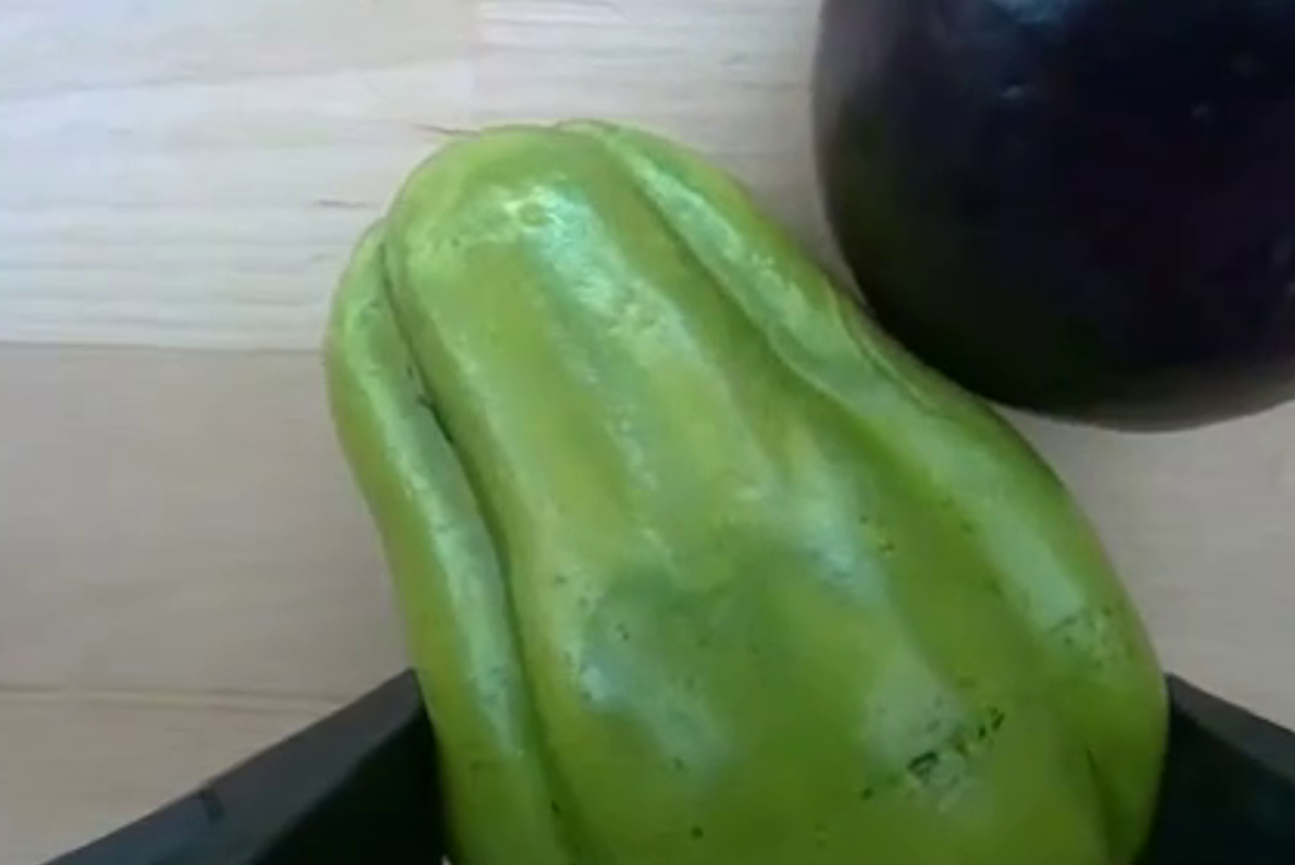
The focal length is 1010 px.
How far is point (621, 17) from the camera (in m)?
0.114
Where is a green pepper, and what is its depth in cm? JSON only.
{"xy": [782, 646], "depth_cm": 8.1}
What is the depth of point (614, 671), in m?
0.082
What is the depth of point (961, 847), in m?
0.079
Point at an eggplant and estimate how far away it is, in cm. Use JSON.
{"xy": [1188, 172], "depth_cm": 7.2}
